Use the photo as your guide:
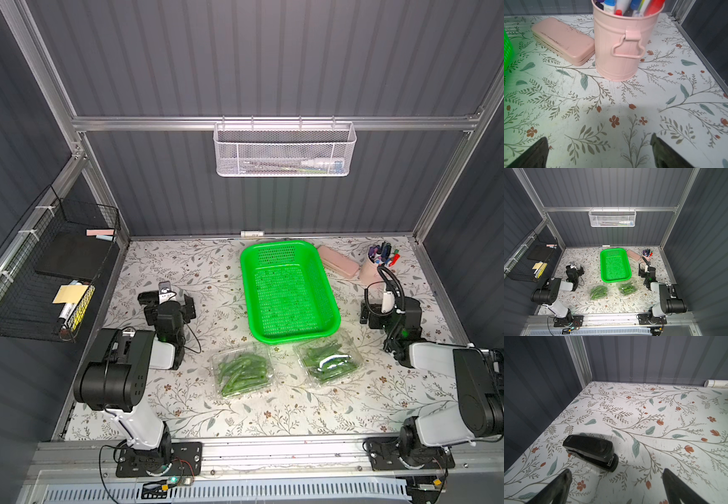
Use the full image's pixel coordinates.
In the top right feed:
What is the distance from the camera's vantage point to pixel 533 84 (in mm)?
185

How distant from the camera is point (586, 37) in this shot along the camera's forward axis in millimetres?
228

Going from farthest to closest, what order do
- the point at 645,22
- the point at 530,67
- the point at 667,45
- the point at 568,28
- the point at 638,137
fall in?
the point at 667,45, the point at 568,28, the point at 530,67, the point at 638,137, the point at 645,22

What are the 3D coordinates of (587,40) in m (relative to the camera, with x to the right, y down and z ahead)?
(-0.062, -0.088, 0.224)

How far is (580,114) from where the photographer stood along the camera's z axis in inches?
6.67

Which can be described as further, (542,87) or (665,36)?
(665,36)

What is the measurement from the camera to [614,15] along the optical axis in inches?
4.77

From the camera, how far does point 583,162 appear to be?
0.452 ft

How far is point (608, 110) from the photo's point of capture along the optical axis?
181mm

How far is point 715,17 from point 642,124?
0.333m

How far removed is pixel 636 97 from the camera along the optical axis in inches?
7.89

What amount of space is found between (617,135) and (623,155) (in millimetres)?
26

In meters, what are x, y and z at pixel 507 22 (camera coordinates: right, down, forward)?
(-0.325, -0.171, 0.272)

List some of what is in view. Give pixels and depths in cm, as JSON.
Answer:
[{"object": "pen pot", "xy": [618, 44], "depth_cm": 14.5}]

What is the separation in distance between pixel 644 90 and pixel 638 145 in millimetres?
90

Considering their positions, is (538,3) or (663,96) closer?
(663,96)

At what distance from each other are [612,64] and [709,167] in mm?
187

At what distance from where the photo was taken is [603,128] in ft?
0.536
